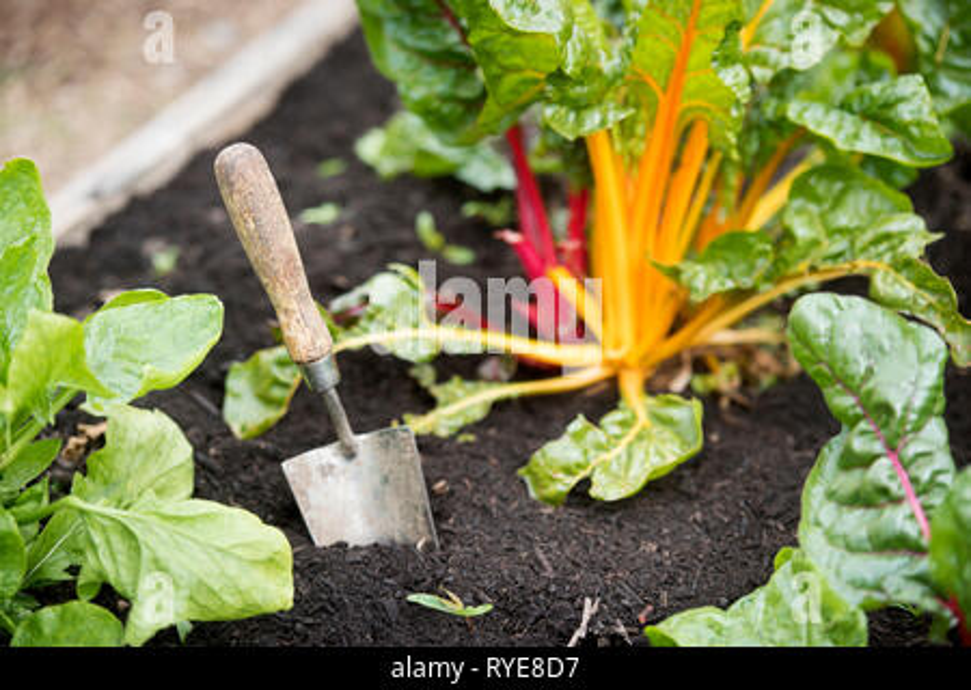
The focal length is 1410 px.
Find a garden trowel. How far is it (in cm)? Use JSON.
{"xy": [350, 464], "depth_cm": 79.9}
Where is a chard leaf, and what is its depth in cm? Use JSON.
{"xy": [872, 449], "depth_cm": 66.3}
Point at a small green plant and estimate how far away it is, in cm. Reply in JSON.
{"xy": [449, 604], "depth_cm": 71.2}
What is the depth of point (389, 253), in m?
1.031
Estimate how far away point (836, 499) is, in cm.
66.3
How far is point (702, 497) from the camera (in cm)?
81.0
